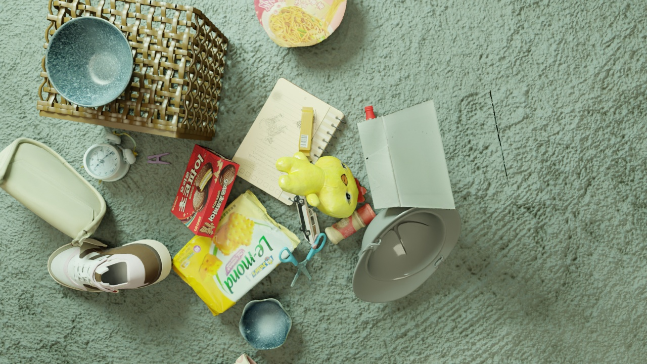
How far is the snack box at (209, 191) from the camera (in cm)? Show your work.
Edges: (219, 154), (192, 231)
Physical span ≈ 16.4 cm
Apparent span = sqrt((219 - 192)^2 + (231 - 154)^2) = 82 px
Focal length ≈ 460 px
Depth = focal length * physical span / apparent span = 460 * 16.4 / 82 = 92.0 cm
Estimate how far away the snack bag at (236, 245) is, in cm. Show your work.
Edges: (193, 289), (272, 218)
Physical span ≈ 22.2 cm
Apparent span = sqrt((272 - 193)^2 + (289 - 218)^2) = 106 px
Depth = focal length * physical span / apparent span = 460 * 22.2 / 106 = 96.3 cm
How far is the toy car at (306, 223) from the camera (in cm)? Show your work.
Edges: (300, 196), (312, 246)
Physical span ≈ 10.6 cm
Apparent span = sqrt((312 - 300)^2 + (246 - 196)^2) = 51 px
Depth = focal length * physical span / apparent span = 460 * 10.6 / 51 = 95.6 cm
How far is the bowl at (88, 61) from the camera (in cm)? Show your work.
Edges: (88, 16), (88, 107)
Physical span ≈ 14.4 cm
Apparent span = 107 - 16 = 91 px
Depth = focal length * physical span / apparent span = 460 * 14.4 / 91 = 72.8 cm
